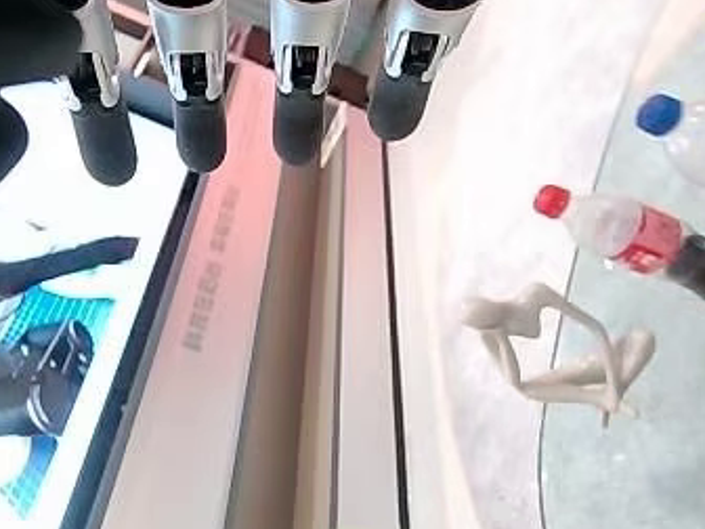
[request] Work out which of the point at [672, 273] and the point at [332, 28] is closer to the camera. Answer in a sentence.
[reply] Looking at the point at [672, 273] and the point at [332, 28], what sits nearer the lens is the point at [332, 28].
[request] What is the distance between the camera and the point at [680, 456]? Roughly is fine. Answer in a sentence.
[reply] From where the picture was taken, the point at [680, 456] is about 672 mm away.
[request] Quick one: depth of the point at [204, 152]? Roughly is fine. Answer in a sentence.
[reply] Measured from the camera, the point at [204, 152] is 178 mm away.
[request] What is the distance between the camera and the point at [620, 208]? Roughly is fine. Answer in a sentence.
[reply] The point at [620, 208] lies at roughly 616 mm from the camera.
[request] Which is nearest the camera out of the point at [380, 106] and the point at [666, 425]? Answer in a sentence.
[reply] Out of the point at [380, 106] and the point at [666, 425], closest to the camera is the point at [380, 106].
